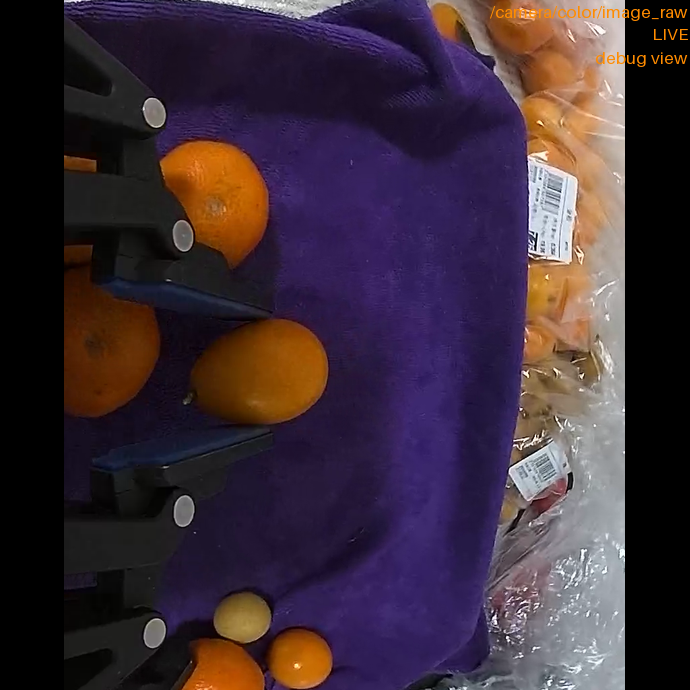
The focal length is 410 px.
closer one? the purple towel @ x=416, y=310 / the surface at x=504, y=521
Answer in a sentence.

From the camera's viewpoint, the closer of the purple towel @ x=416, y=310 and the surface at x=504, y=521 is the purple towel @ x=416, y=310.

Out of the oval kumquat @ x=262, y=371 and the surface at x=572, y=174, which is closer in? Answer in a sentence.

Between the oval kumquat @ x=262, y=371 and the surface at x=572, y=174, the lens is nearest to the oval kumquat @ x=262, y=371.

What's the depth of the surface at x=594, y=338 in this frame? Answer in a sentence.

The image puts the surface at x=594, y=338 at a depth of 23.0cm.

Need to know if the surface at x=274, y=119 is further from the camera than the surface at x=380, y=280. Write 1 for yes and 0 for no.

0

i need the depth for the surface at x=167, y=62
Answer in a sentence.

The surface at x=167, y=62 is at a depth of 9.5cm.

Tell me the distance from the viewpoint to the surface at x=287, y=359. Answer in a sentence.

Along the camera's viewing axis, the surface at x=287, y=359 is 11.4cm out.

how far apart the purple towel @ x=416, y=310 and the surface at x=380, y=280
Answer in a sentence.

The distance of the purple towel @ x=416, y=310 from the surface at x=380, y=280 is about 2.6cm.

